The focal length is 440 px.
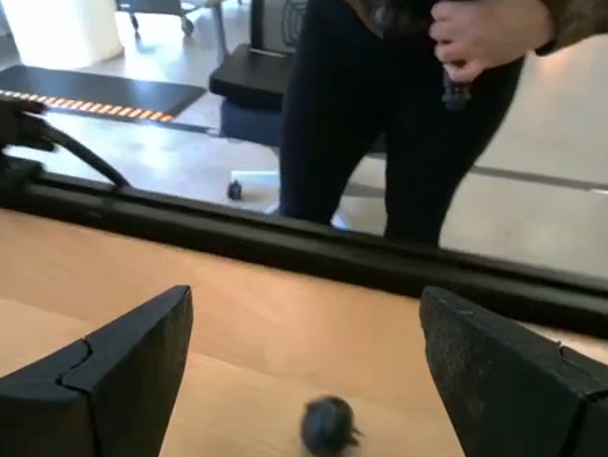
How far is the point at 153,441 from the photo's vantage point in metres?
0.080

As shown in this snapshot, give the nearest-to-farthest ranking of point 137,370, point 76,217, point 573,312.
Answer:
point 137,370 < point 573,312 < point 76,217

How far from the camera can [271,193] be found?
1.748 m

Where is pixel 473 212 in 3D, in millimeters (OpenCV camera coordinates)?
(625, -61, 1688)

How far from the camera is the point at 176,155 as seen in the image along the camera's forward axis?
1.976 meters

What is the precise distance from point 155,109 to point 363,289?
2436mm

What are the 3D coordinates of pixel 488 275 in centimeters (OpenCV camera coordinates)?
(9.0, 2.3, 22.4)

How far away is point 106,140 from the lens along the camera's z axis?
2068mm

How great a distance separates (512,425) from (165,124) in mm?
2374

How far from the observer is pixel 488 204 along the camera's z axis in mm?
1737

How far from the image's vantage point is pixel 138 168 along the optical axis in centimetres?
186.2

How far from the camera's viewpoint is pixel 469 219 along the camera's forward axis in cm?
164.4

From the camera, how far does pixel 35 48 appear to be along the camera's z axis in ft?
9.402

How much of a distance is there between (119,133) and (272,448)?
89.23 inches

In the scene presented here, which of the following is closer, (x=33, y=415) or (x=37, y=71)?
(x=33, y=415)

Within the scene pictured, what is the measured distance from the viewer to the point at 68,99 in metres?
2.485

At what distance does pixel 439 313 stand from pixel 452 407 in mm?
19

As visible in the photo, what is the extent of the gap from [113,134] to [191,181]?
650 mm

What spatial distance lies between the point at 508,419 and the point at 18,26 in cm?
362.5

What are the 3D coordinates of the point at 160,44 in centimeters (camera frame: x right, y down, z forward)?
(-115.7, -148.1, 343.1)

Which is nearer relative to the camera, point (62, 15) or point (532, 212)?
point (532, 212)

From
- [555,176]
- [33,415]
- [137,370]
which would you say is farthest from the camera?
[555,176]

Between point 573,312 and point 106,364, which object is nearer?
point 106,364
